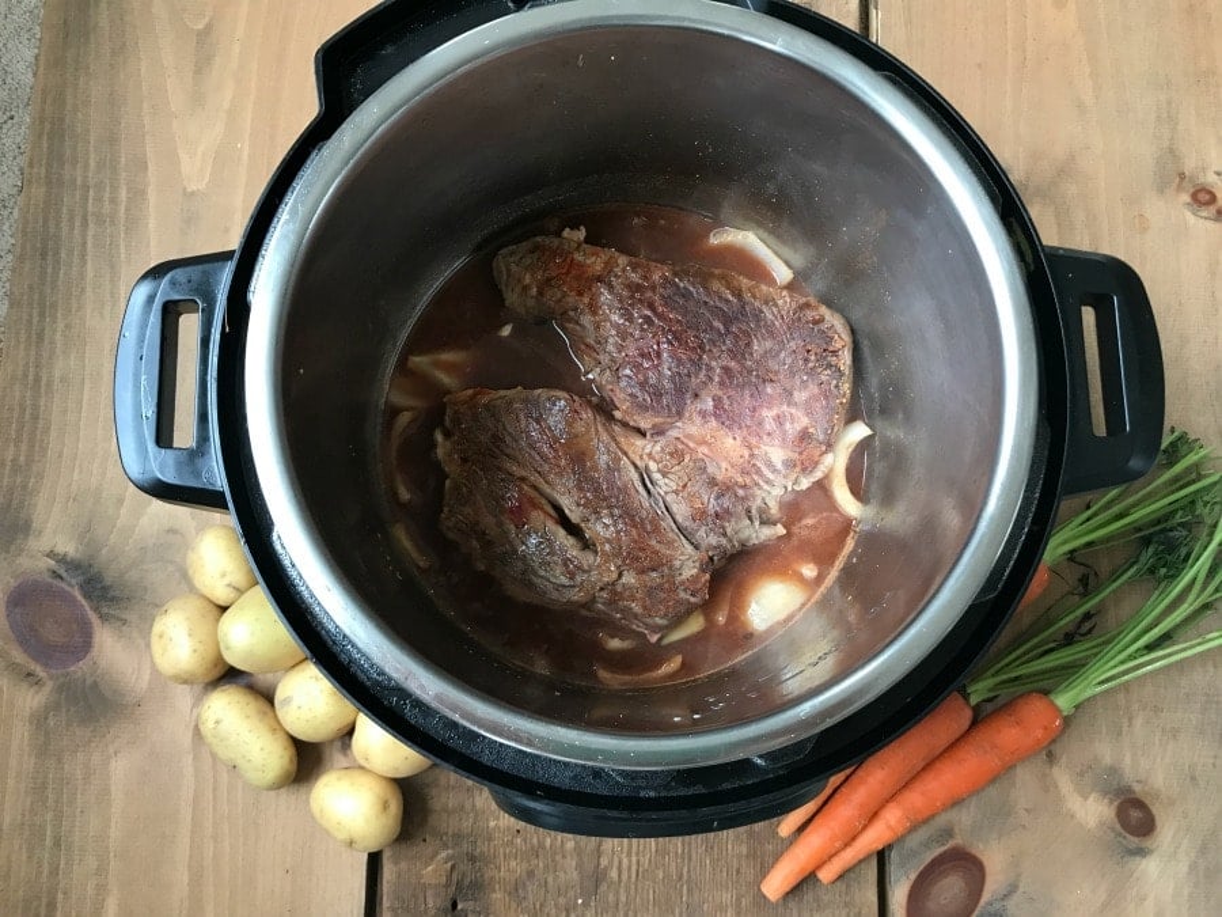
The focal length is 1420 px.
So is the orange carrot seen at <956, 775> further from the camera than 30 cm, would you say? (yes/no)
yes
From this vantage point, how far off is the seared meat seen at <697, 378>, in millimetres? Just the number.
660
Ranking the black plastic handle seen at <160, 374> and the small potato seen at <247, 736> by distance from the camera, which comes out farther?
small potato
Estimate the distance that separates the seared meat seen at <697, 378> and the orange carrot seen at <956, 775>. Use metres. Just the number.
0.224
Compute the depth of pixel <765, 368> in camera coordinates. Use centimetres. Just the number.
66.4
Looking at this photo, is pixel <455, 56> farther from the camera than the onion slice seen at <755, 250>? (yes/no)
no
